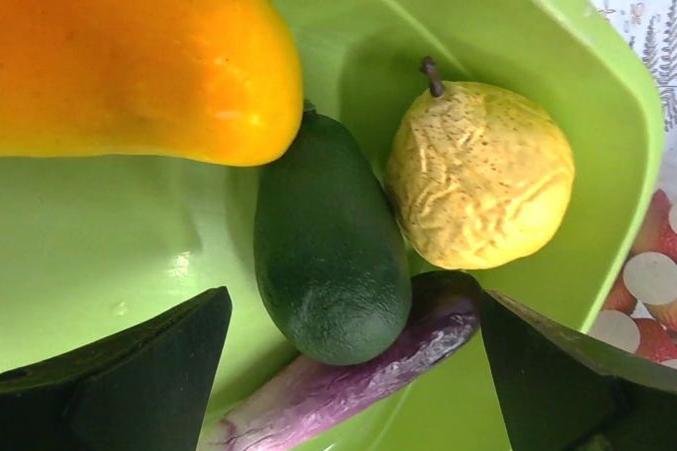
[request] Which side of the purple eggplant, left or right from the camera's view, is farther from the yellow fruit at (481, 160) for a hand to reach in?
[reply] left
[request] Someone faces the lens and wants the purple eggplant. Starting from the yellow fruit at (481, 160), which way should they reach, their right or left?
[reply] right
